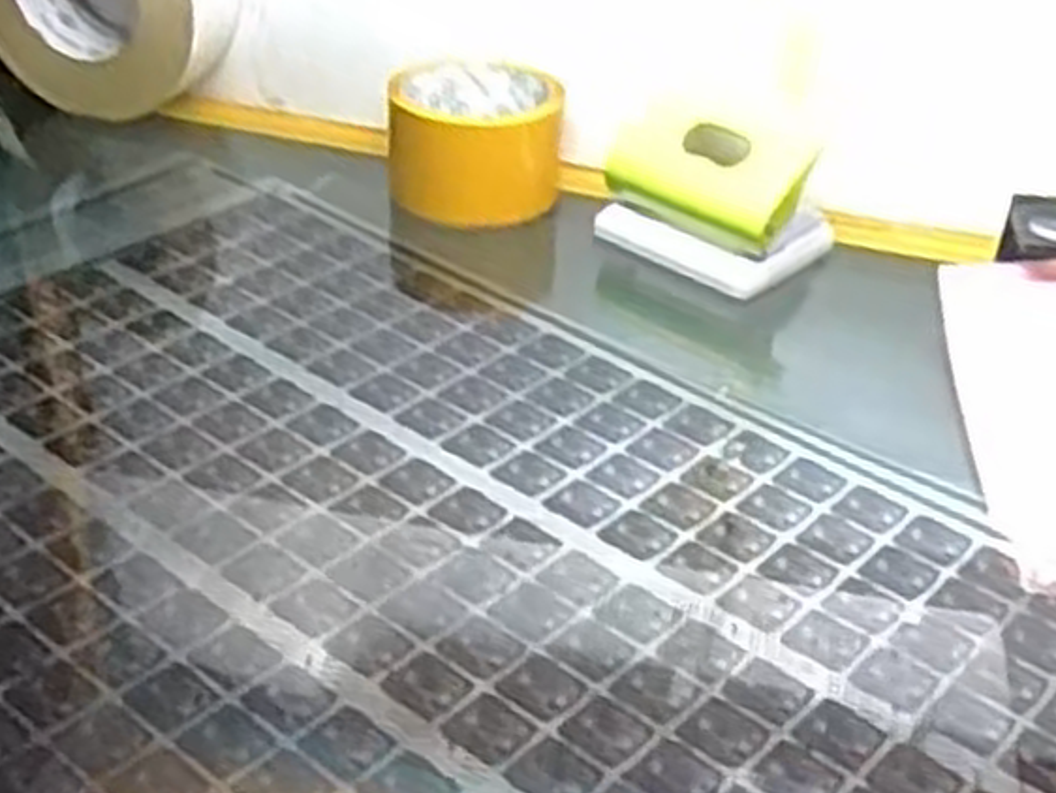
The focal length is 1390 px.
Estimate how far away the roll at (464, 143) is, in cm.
74.5
